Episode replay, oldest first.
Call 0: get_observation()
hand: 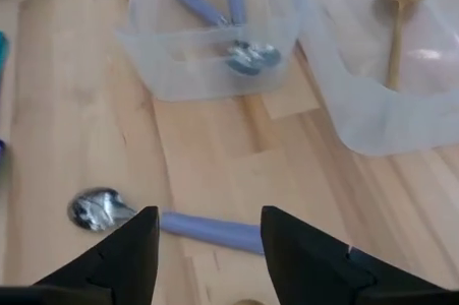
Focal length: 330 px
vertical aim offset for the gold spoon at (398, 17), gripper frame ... 7.4cm up
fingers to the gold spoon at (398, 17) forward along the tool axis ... 23.5cm
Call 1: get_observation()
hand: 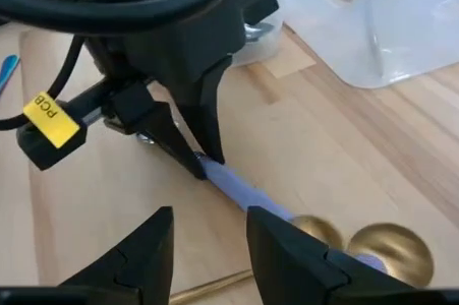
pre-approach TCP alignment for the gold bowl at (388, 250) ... 10.3cm right, then 5.4cm down
